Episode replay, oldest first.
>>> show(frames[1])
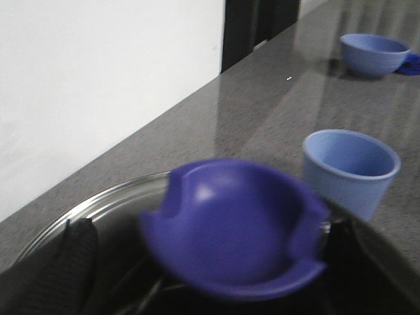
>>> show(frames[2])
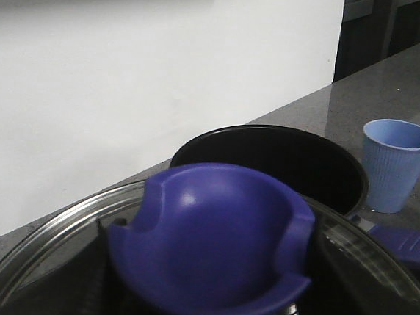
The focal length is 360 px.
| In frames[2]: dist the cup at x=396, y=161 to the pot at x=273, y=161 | 143 mm |
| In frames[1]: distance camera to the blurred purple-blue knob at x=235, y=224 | 119 mm |
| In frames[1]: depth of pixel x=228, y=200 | 126 mm |
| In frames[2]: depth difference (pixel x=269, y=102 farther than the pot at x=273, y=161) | 300 mm |
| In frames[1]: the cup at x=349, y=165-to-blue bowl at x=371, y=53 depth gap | 331 mm |
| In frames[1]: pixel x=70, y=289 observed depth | 88 mm |
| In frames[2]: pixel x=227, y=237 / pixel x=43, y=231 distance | 89 mm |
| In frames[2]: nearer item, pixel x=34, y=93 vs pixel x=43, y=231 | pixel x=43, y=231 |
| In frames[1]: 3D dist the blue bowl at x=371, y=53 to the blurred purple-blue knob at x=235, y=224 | 678 mm |
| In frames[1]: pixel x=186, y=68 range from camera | 583 mm |
